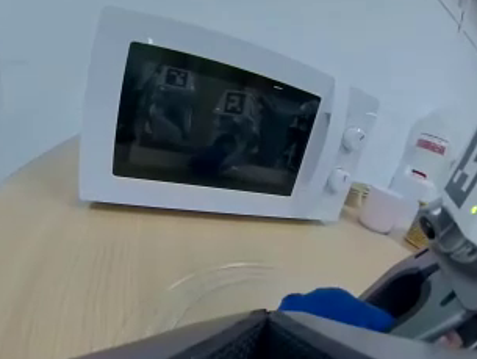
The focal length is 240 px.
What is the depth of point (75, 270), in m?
0.182
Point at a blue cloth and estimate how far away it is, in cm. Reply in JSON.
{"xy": [326, 303], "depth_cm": 14.4}
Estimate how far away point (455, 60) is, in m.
1.457
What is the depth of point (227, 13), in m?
0.849
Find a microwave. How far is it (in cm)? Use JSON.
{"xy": [197, 118], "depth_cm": 29.2}
